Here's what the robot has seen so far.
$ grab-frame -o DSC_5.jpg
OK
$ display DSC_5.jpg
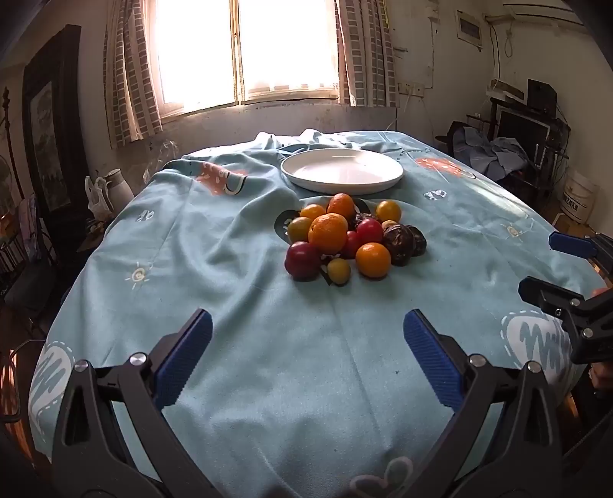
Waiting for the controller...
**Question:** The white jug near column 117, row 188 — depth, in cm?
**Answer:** 77.6 centimetres

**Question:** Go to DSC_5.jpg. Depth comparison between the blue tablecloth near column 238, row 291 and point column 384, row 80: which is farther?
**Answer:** point column 384, row 80

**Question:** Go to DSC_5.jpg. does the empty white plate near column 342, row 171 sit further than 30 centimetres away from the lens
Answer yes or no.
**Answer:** yes

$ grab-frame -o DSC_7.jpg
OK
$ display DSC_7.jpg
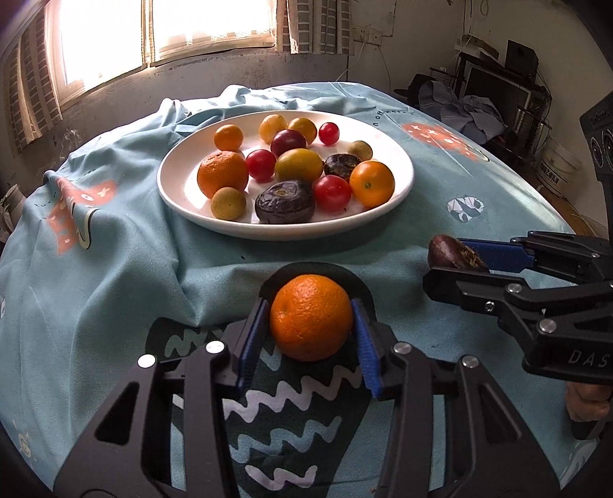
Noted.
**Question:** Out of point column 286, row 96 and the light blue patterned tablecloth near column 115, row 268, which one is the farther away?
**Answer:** point column 286, row 96

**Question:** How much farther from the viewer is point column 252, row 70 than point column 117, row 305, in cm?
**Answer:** 70.1 centimetres

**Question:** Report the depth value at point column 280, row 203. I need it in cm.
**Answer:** 15.7 centimetres

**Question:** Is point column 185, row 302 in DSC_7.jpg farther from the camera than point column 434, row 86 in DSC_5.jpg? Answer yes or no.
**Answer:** no

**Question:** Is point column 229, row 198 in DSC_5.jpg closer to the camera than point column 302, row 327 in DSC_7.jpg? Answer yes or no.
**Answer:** no

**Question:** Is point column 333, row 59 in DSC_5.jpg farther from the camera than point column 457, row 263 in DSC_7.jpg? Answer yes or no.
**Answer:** yes

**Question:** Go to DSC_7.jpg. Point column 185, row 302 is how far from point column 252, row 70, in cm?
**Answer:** 105.6 centimetres

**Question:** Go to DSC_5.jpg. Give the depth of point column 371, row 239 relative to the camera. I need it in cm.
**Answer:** 25.9 centimetres

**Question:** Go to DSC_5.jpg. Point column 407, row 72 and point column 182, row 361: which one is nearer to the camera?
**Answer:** point column 182, row 361

